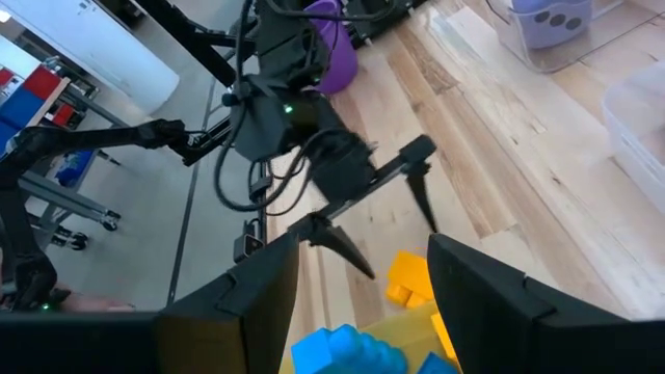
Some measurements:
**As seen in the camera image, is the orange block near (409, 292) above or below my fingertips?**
Below

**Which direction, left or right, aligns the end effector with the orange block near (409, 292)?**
Right

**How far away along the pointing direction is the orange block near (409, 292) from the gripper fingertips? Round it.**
9 inches

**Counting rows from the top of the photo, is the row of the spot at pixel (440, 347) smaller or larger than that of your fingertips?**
Larger

